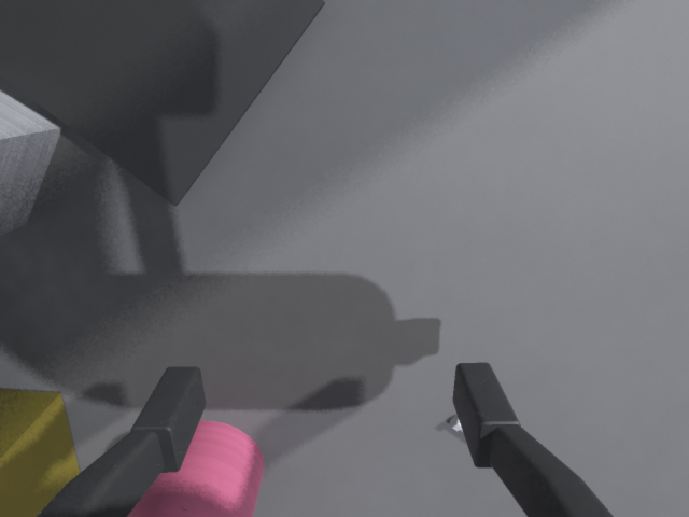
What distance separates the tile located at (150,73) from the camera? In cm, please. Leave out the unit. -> 13.3
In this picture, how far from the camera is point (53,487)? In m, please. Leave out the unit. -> 0.183
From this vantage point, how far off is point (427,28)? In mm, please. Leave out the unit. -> 129
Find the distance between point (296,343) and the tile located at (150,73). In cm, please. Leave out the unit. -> 10.4
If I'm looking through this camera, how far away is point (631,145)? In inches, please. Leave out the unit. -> 5.5
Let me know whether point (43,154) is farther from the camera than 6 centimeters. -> yes
